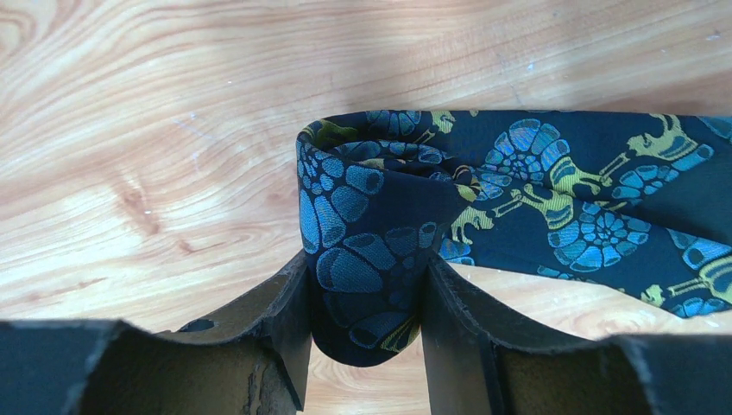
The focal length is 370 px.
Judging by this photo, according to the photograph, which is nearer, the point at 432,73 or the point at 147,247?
the point at 432,73

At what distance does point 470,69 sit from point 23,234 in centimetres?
25.6

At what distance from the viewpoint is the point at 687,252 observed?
0.146m

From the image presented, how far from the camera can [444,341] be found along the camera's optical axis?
94 mm

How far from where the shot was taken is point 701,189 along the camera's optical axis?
5.75 inches

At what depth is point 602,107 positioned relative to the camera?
14.9cm

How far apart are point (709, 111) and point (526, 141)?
0.070m

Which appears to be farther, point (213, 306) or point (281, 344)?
point (213, 306)

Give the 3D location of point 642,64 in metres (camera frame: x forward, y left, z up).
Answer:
(0.143, -0.104, 0.057)

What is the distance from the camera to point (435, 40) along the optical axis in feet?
0.492

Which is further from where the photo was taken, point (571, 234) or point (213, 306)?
point (213, 306)

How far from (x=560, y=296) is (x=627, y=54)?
108mm

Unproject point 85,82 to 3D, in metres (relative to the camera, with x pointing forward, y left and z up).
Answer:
(0.176, 0.138, 0.061)

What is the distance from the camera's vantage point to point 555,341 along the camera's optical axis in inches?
2.44

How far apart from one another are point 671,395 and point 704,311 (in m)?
0.165

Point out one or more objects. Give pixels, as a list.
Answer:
- navy tie [371, 216]

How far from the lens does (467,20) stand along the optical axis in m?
0.146

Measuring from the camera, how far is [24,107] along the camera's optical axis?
185 mm
